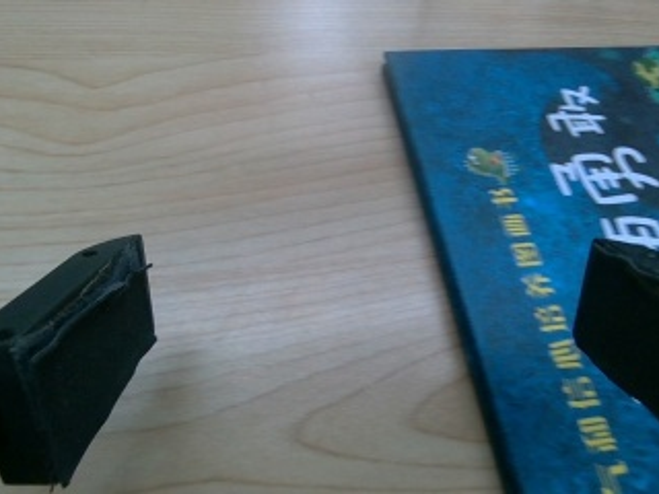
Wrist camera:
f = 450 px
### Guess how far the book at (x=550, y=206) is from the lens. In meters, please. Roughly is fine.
I'd say 0.14 meters.

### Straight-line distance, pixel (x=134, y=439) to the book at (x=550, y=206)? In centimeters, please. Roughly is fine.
It comes to 13 centimeters.

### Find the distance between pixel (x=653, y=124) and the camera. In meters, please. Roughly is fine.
Roughly 0.16 meters.

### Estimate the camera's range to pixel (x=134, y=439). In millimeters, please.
Roughly 101 millimeters from the viewpoint.

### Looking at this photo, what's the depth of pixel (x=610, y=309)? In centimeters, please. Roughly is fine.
Around 8 centimeters.

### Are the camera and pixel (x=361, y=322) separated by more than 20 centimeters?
No.

